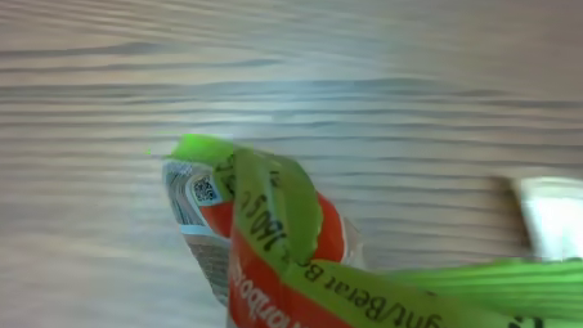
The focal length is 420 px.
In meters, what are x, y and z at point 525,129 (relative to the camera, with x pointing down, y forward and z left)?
(-0.022, 0.257, -0.145)

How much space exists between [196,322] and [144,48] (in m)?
0.17

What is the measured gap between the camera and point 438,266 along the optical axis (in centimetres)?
25.3

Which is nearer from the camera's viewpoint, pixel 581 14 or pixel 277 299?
pixel 277 299

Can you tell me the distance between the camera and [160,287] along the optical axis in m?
0.25

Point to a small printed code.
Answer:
(202, 191)

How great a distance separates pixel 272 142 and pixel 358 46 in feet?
0.26

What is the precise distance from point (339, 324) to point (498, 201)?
223 millimetres

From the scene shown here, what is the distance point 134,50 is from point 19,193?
4.23 inches

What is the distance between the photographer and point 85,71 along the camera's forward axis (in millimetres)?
246

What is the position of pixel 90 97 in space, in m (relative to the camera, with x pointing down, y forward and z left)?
(-0.040, 0.246, 0.119)

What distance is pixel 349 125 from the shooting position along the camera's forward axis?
0.25 m

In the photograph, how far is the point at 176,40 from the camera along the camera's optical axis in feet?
0.82

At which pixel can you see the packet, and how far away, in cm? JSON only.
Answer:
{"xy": [385, 295], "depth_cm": 7.1}

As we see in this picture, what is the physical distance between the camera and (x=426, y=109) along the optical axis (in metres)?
0.25

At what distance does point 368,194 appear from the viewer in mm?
252

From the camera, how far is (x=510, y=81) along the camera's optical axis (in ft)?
0.84

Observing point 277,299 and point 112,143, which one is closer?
point 277,299
